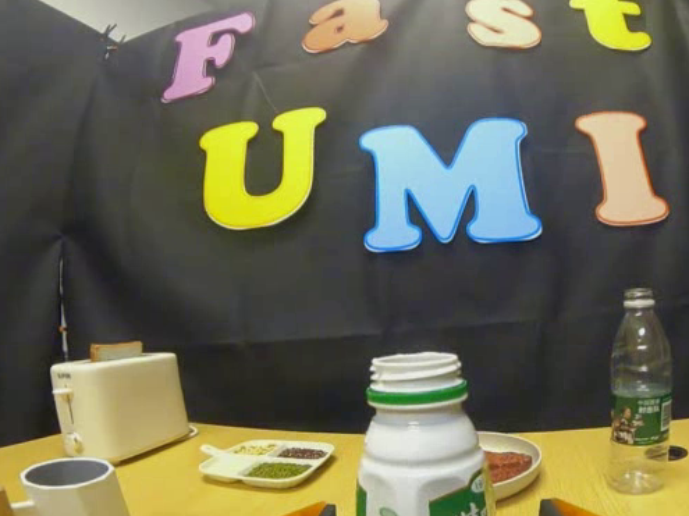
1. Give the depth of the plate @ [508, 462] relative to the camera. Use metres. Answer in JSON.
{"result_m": 0.405}
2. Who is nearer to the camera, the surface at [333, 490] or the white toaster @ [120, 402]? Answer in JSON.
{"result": "surface at [333, 490]"}
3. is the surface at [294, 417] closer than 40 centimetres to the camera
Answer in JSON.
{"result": false}
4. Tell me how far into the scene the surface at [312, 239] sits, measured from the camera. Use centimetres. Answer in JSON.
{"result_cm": 98.7}
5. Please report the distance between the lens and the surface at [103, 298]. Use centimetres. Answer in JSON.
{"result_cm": 124.5}
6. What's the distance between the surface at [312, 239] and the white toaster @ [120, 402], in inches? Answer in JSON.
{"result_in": 21.3}
